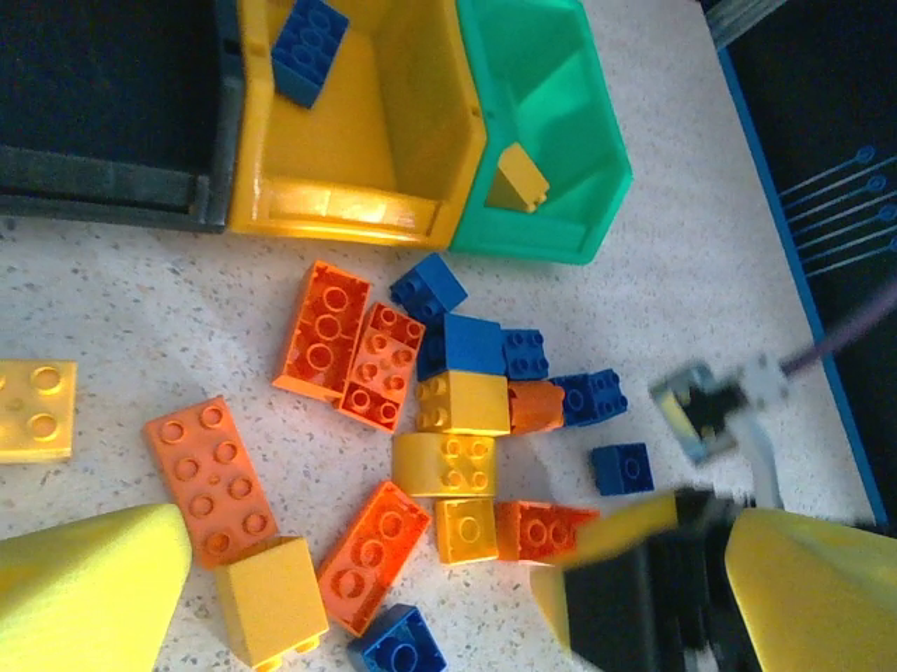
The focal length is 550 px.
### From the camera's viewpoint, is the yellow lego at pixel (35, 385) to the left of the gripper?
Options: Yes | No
Yes

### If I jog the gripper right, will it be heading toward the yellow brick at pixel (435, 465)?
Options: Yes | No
No

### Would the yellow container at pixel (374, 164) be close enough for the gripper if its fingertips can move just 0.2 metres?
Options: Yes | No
No

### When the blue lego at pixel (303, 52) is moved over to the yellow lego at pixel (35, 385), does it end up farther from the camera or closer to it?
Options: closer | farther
closer

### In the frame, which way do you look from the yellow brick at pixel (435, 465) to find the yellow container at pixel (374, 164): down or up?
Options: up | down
up

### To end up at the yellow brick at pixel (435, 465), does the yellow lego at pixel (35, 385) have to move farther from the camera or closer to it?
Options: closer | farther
farther

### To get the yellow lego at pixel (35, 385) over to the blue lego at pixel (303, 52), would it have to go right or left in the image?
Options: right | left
right

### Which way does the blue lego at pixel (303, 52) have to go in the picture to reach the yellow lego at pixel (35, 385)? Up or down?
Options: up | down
down

